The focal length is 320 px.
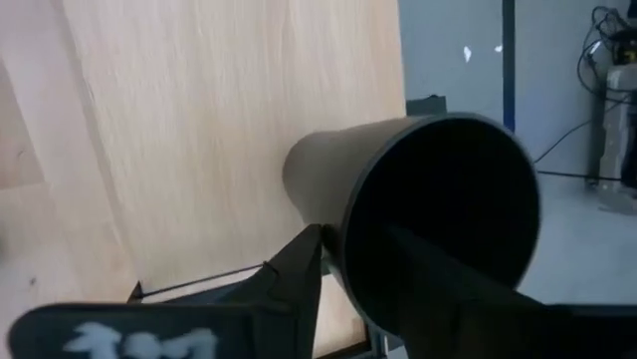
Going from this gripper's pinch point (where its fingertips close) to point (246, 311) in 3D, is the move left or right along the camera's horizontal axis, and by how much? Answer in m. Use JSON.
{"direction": "left", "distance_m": 0.018}

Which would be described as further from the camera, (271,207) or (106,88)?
(271,207)

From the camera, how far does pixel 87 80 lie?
17.2 cm

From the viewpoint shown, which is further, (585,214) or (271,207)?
(585,214)

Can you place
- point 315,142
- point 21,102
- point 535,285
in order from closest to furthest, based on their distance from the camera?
point 315,142
point 21,102
point 535,285

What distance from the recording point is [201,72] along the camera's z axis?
0.617ft

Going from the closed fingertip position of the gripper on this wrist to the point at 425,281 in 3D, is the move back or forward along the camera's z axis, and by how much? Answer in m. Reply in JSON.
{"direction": "back", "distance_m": 0.039}

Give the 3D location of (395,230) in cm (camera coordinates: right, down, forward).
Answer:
(2.3, 1.5, 9.7)

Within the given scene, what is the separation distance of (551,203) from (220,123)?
189.4 centimetres

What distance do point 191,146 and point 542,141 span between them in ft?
5.817

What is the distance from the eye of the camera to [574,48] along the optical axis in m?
1.505

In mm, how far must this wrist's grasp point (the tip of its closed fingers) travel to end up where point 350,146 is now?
31

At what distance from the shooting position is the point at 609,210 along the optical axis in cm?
161.9

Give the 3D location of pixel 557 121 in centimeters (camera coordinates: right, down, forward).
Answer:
(115.2, -28.9, 153.9)

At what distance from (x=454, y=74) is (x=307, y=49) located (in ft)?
4.346

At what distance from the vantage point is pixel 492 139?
0.371ft

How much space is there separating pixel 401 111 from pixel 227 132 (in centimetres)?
12.1

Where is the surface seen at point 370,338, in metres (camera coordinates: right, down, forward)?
(0.068, 0.211, 0.429)

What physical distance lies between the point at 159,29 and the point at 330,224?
0.156m

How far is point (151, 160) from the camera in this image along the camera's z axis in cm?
18.8

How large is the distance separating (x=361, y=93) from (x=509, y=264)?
0.143m

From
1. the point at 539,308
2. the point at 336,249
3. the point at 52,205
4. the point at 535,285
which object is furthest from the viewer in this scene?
the point at 535,285

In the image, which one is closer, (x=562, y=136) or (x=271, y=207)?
(x=271, y=207)

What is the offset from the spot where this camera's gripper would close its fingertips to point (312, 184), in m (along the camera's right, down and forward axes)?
(-0.014, -0.017, 0.025)

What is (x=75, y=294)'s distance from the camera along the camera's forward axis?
31.9 cm

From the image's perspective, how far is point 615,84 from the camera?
1452 millimetres

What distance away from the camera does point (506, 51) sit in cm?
139.4
